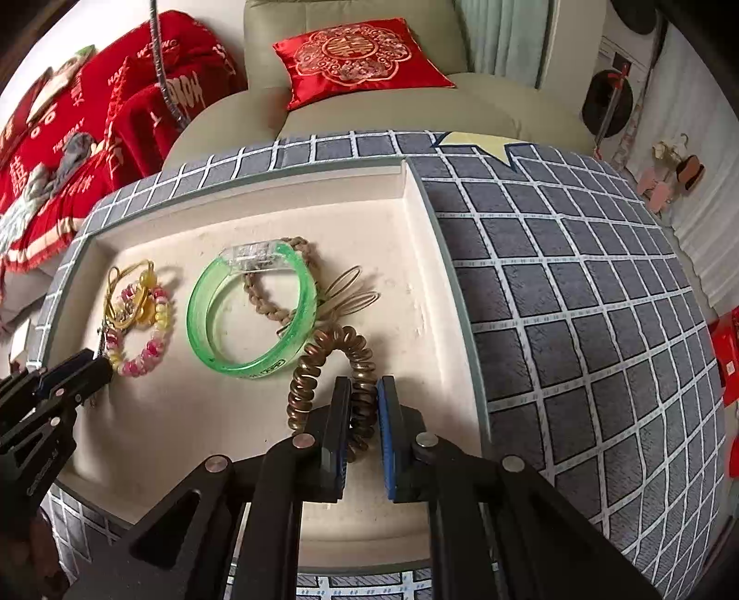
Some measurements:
point (209, 156) distance to camera: 9.8 inches.
spatial distance point (175, 168) to point (250, 154): 4.3 inches.
point (399, 111) depth value: 17.4 inches.
farther target (point (421, 198), point (175, 168)): Point (175, 168).
point (250, 154) range from camera: 9.5 inches.
viewer distance to point (434, 207): 7.4 inches.
distance from camera to point (458, 214): 7.2 inches.
